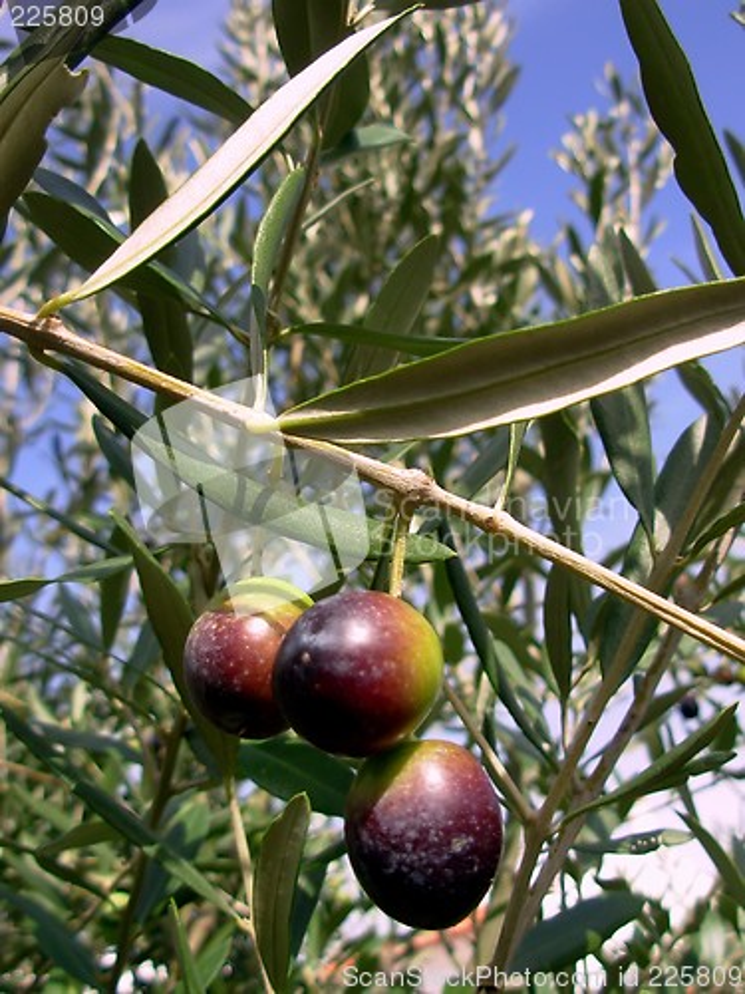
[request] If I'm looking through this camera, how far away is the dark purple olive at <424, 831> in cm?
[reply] The depth is 19.3 centimeters.
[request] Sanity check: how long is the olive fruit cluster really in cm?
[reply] About 4.4 centimeters.
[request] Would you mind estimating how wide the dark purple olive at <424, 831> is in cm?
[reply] It measures about 1.8 centimeters.
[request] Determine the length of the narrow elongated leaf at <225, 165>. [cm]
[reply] Probably 5.2 centimeters.
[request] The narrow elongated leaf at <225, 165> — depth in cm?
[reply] Its depth is about 19.7 centimeters.
